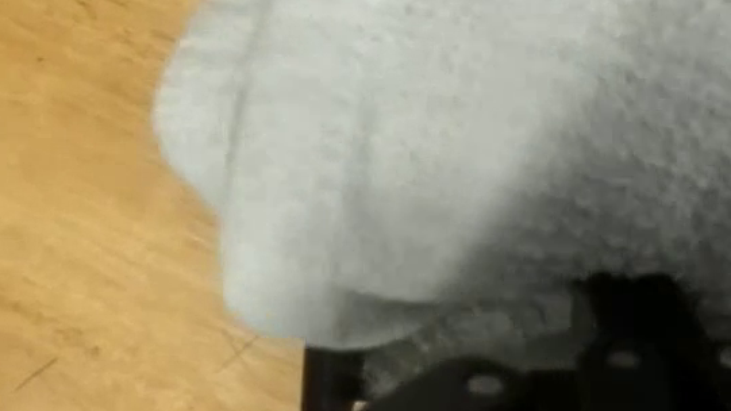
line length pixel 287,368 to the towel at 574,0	208 mm
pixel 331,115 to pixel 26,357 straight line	221 mm
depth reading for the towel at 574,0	138 mm
